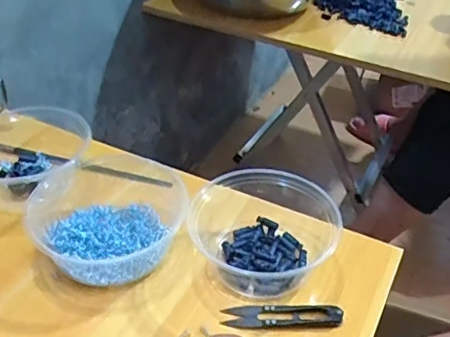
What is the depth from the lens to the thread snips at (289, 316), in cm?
46.9
